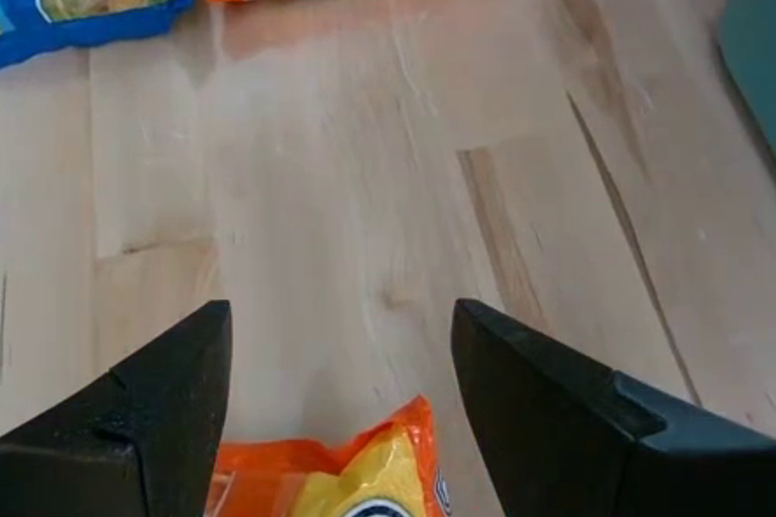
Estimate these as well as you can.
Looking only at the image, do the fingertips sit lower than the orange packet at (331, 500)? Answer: no
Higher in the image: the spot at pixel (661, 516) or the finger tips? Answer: the finger tips
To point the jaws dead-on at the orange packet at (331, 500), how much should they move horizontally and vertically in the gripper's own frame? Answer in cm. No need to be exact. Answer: left by 0, down by 5
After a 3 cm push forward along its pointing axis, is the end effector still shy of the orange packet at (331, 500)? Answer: no
